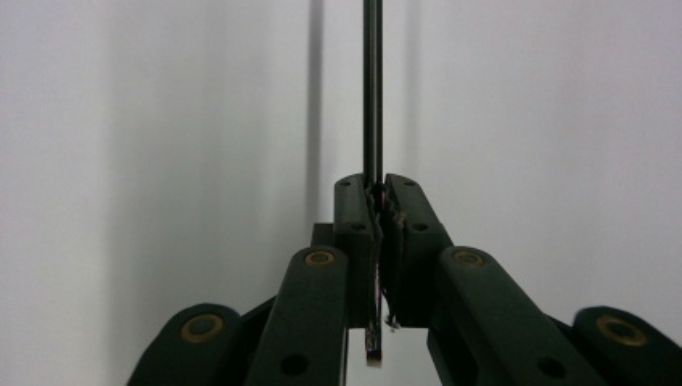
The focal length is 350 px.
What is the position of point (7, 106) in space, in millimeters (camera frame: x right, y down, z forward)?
(-153, -40, 159)

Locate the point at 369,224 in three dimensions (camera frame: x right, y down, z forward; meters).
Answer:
(0.006, 0.007, 0.080)

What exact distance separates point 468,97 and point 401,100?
1.24 inches

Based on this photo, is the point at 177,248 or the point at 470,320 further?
the point at 177,248

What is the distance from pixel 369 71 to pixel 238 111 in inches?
3.43

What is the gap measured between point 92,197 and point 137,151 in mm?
30

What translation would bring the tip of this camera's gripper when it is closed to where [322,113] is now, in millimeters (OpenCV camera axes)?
(-18, -44, 48)

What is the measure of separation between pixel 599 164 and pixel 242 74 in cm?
17.3

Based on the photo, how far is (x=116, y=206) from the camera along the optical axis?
0.16 meters

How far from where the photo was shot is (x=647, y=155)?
0.541 feet

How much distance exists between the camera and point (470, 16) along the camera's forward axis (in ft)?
0.52

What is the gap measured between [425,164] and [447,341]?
0.341 feet

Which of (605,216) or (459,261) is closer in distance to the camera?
(459,261)

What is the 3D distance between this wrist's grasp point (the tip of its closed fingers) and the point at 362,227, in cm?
3.4

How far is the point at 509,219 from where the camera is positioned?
166 mm

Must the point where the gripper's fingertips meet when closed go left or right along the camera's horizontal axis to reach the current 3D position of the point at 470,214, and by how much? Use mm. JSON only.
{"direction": "right", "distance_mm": 52}

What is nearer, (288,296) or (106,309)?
(288,296)

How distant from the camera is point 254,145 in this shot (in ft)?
0.53

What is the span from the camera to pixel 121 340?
0.547ft

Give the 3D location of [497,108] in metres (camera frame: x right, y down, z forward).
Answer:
(0.073, -0.040, 0.162)

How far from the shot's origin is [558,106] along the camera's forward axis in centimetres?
16.3

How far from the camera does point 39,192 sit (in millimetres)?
162

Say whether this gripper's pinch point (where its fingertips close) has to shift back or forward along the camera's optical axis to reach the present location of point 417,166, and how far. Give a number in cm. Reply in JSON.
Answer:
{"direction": "forward", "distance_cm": 5.0}

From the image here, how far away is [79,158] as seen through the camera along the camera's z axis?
16.1 centimetres
